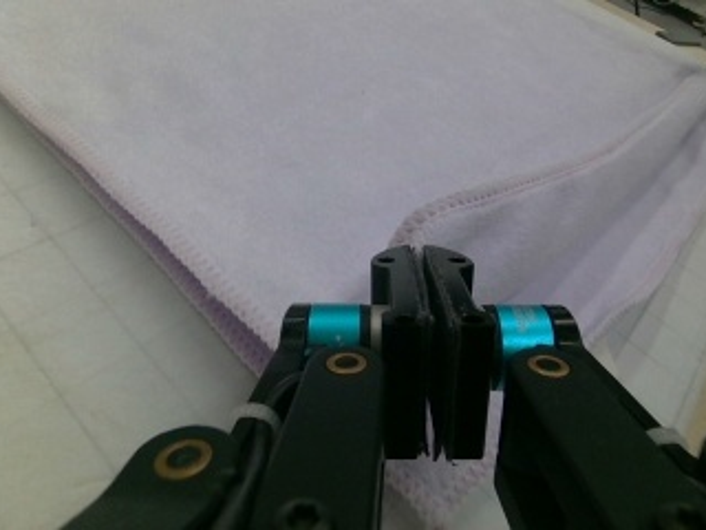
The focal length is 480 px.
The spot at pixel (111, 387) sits 0.12 m from the camera.
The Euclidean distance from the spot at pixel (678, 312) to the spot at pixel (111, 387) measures 0.19 m.
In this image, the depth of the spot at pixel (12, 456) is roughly 0.10 m.
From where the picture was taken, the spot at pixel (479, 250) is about 0.14 m away.
